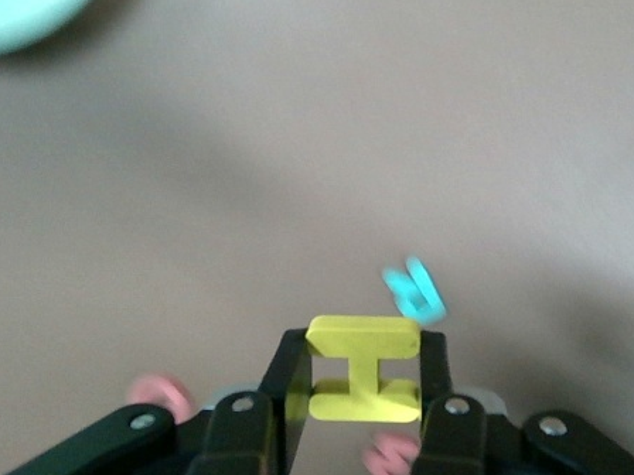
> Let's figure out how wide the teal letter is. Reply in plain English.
Edge to edge, the teal letter spans 0.027 m.
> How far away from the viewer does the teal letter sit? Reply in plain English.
The distance from the camera to the teal letter is 0.335 m.
